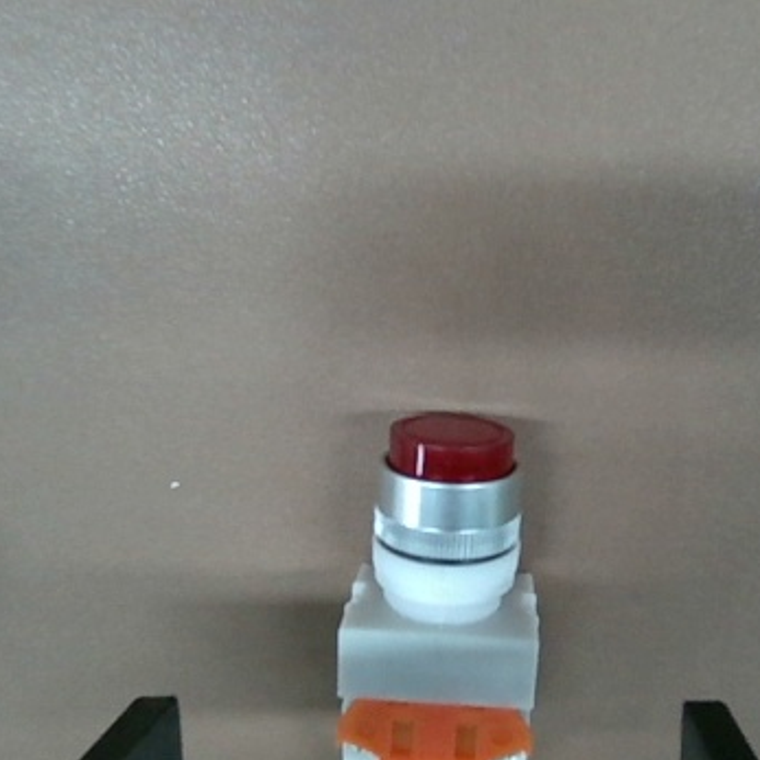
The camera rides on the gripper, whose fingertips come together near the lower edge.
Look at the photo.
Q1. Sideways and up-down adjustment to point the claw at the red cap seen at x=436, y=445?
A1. Jog 0.00 m right and 0.06 m up.

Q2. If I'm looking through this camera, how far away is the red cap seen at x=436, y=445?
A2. Close to 0.15 m.

